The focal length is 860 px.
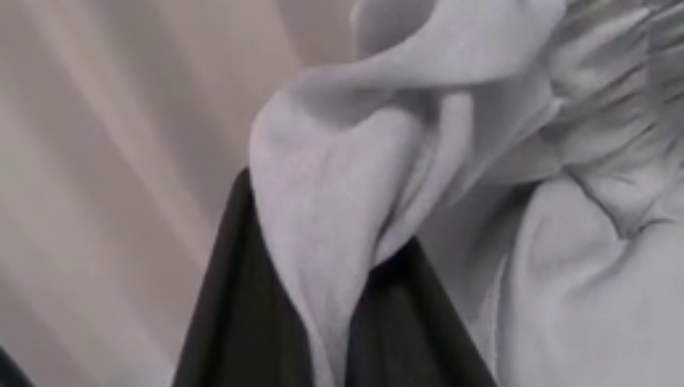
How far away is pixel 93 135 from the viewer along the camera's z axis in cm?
118.2

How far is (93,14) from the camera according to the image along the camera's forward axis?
1089 millimetres

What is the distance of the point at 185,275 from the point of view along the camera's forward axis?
4.519 ft

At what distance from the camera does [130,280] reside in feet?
4.408

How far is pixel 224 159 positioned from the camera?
1298 millimetres

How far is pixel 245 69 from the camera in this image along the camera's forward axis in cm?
125.2

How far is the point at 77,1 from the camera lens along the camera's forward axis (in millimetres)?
1069

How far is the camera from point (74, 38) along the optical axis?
1.092 metres
